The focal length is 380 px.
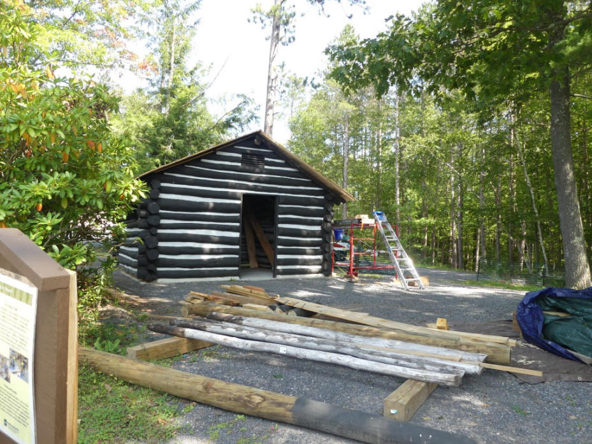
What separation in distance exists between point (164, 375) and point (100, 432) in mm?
805

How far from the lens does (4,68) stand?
15.7 feet

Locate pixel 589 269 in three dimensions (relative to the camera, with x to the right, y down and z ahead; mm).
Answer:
(6943, 1117, 8908)

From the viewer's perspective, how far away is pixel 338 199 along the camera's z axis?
13936 mm

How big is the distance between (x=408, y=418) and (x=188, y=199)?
9260mm

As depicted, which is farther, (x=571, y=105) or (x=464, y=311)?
(x=571, y=105)

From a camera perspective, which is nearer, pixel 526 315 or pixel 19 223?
pixel 19 223

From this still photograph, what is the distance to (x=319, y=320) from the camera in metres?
5.44

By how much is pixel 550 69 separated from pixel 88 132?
8.96 meters

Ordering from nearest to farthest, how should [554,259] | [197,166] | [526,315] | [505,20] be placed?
[526,315] < [505,20] < [197,166] < [554,259]

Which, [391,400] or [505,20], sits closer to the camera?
[391,400]

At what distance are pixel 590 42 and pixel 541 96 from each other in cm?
1417

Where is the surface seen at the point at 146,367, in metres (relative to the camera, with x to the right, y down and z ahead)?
(-1.56, 1.53, 3.94)

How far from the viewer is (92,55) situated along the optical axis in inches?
696

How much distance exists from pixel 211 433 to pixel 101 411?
1084mm

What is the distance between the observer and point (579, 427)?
333 centimetres

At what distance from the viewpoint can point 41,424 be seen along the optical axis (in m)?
1.46

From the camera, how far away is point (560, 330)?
5063mm

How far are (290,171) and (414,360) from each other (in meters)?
9.51

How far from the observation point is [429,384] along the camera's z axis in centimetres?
386

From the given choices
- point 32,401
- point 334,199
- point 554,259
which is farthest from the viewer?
point 554,259

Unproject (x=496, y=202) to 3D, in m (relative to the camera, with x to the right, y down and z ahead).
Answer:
(12.73, -1.21, 23.85)

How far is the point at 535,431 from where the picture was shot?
3.22 meters
